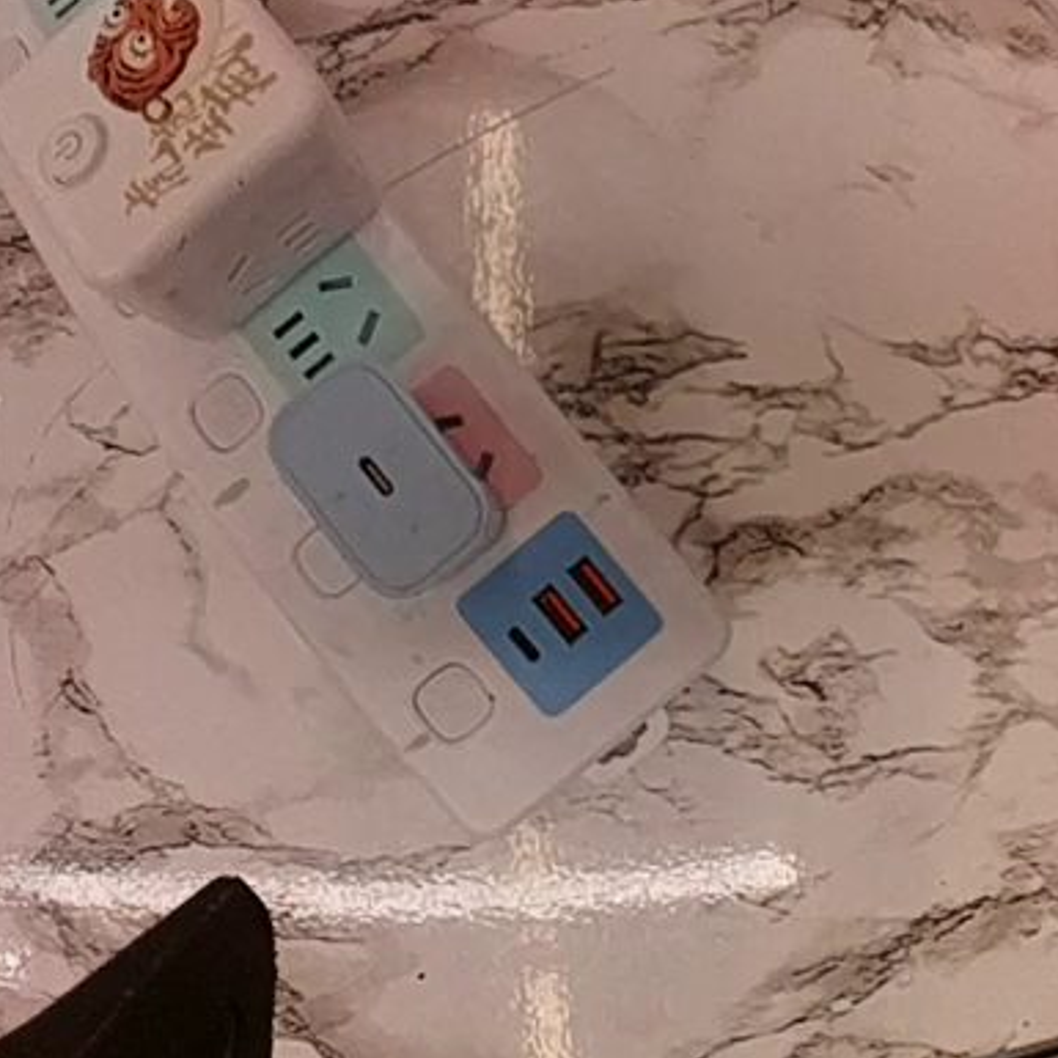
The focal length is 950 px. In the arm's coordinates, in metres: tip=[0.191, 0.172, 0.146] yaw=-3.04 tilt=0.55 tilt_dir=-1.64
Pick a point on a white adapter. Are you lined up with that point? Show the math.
White adapter: pixel (405, 493)
Going straight down, the gripper lands at: (621, 737)
Gap right in the picture ≈ -0.040 m
Gap up in the picture ≈ 0.052 m
Picture right, in the arm's axes = (cos(yaw), sin(yaw)) = (cos(-3.04), sin(-3.04)) = (-0.995, -0.101)
Picture up, in the arm's axes = (-sin(yaw), cos(yaw)) = (0.101, -0.995)
Move = gap right · picture right + gap up · picture up = -0.040 · (-0.995, -0.101) + 0.052 · (0.101, -0.995) = (0.045, -0.048) m
New position = tip + move = (0.191, 0.172) + (0.045, -0.048) = (0.236, 0.124) m
Distance to move = √(0.045² + (-0.048)²) = 0.066 m
Lined up (within 0.02 m)? 0.066 ≥ 0.02, so no
